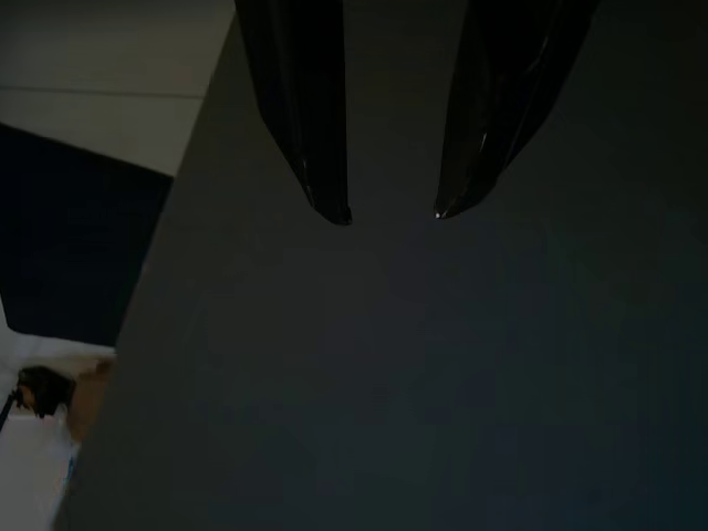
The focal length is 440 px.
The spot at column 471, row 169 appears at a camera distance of 0.084 metres.
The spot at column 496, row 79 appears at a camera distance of 0.069 metres.
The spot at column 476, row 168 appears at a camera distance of 0.083 metres.
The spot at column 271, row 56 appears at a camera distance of 0.066 metres.
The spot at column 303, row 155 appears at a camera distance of 0.079 metres.
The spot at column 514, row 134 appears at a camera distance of 0.075 metres.
